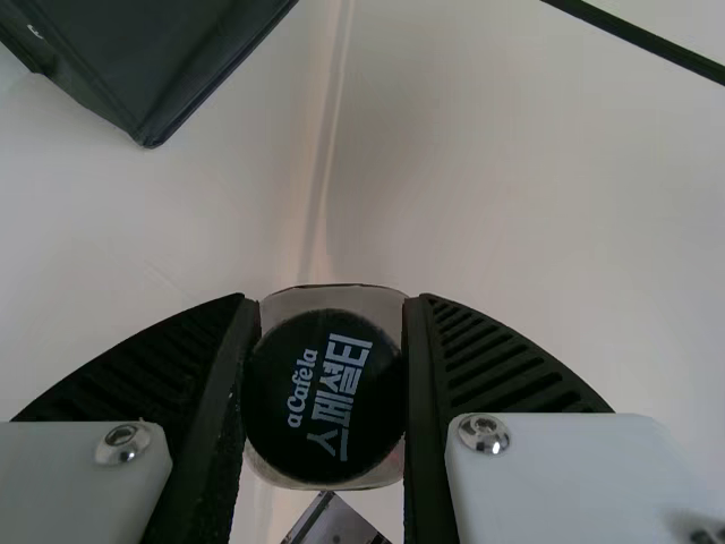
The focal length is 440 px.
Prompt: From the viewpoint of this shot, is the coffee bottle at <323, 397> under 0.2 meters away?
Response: yes

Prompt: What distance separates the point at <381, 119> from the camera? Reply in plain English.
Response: I'd estimate 0.322 meters.

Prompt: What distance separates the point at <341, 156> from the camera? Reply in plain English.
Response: Around 0.315 meters.

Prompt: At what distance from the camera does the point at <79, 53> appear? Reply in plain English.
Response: Approximately 0.255 meters.

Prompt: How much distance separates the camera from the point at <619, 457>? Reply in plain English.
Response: 0.064 meters or so.

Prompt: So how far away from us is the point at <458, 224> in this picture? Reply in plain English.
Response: It's about 0.297 meters away.

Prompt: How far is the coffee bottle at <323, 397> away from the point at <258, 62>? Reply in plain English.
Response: I get 0.313 meters.

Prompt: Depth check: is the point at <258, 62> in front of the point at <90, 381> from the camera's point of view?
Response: no

